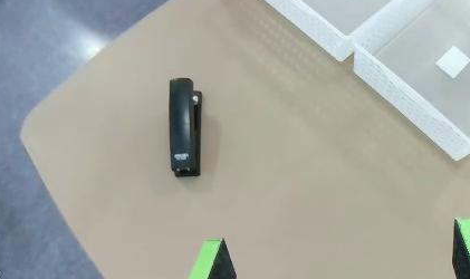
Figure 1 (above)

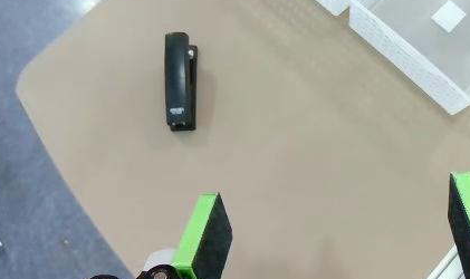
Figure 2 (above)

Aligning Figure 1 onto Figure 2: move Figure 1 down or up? up
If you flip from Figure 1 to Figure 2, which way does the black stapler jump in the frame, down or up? up
